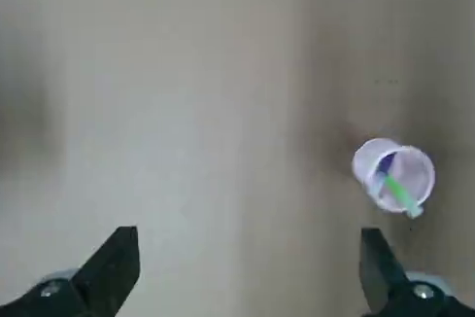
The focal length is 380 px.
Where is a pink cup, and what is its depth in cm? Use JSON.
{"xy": [418, 170], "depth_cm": 53.3}
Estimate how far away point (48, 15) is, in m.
0.56
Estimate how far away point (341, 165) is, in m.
0.61
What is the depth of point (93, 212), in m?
0.59
